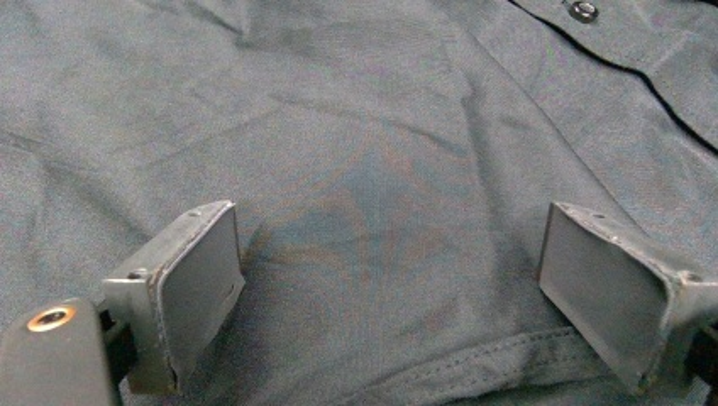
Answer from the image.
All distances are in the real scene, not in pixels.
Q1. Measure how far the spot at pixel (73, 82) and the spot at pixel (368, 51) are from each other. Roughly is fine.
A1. The distance is about 5 in.

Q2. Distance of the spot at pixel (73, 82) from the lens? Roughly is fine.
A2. Roughly 6 in.

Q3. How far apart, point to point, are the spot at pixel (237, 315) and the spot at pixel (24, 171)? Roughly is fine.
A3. Somewhere around 4 in.

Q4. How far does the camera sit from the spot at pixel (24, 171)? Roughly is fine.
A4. Somewhere near 5 in.

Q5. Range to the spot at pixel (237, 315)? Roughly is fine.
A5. That's 4 in.

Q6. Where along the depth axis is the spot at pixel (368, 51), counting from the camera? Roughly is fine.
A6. Depth: 7 in.

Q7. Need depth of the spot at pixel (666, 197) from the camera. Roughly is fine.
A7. Roughly 6 in.

